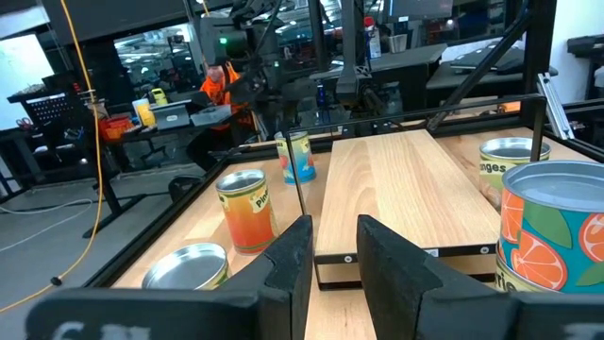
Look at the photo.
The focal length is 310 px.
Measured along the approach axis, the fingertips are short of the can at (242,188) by 258 mm.
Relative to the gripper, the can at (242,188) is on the left.
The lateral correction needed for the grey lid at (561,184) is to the right.
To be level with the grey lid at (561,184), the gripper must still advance 70 mm.
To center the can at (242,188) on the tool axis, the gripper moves 90 mm left and 93 mm down.
